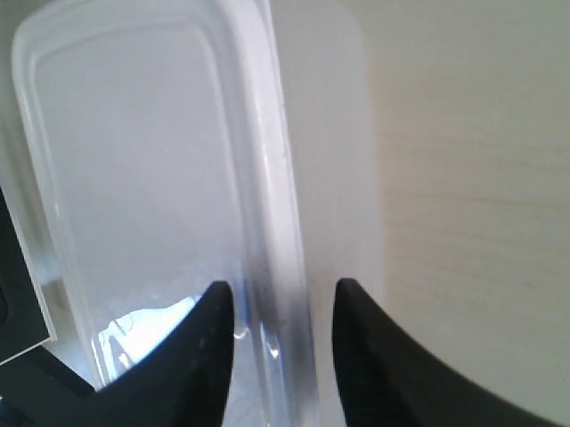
For the surface at (517,358) versus the surface at (297,49), the deeper object is the surface at (297,49).
The estimated distance from the surface at (517,358) to the surface at (99,185) is 15.8 cm.
Seen from the camera, the surface at (203,176) lies at a depth of 12.7 cm.
